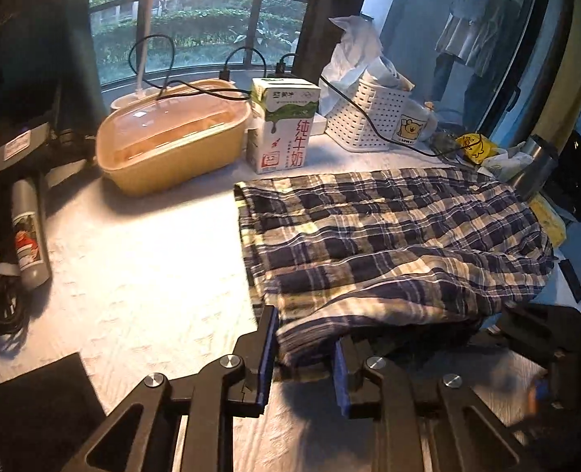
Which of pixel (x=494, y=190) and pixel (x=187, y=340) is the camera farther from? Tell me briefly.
Pixel (x=494, y=190) is farther.
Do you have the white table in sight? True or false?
true
